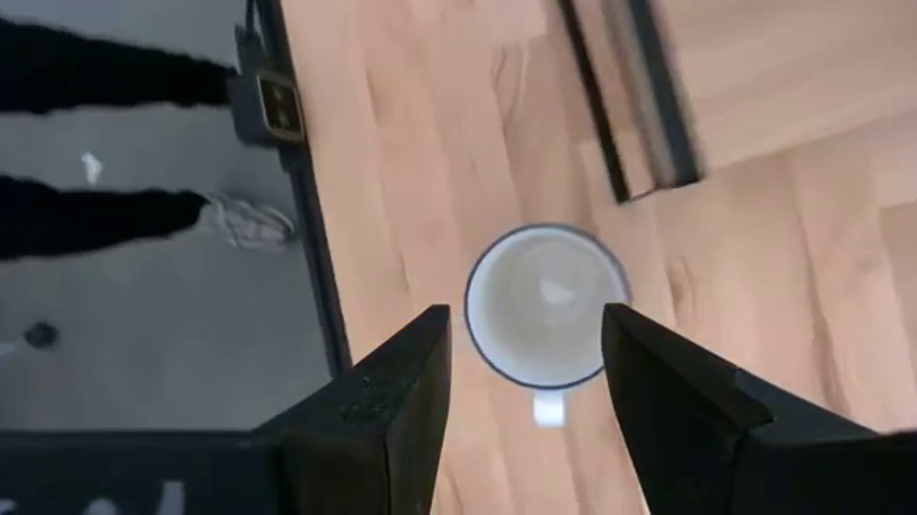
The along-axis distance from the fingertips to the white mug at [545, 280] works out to 141mm.
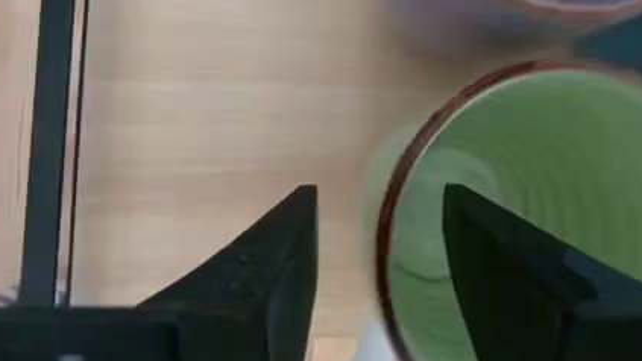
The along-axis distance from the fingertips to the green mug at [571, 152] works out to 29mm.
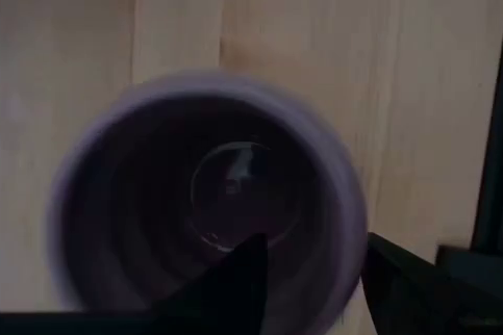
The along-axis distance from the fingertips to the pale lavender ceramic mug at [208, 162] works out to 62mm.
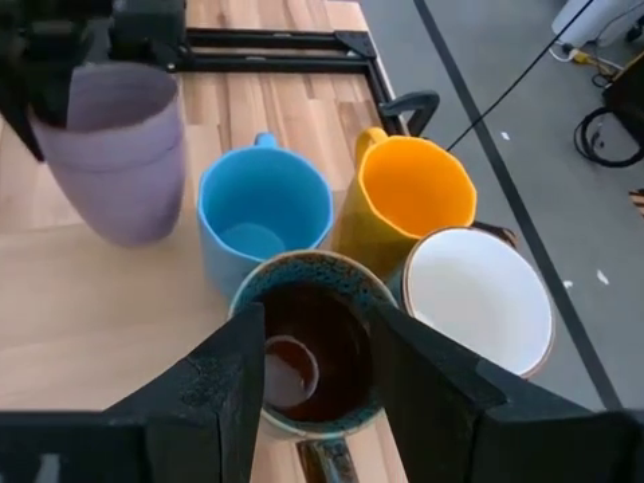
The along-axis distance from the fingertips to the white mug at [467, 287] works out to 133mm.
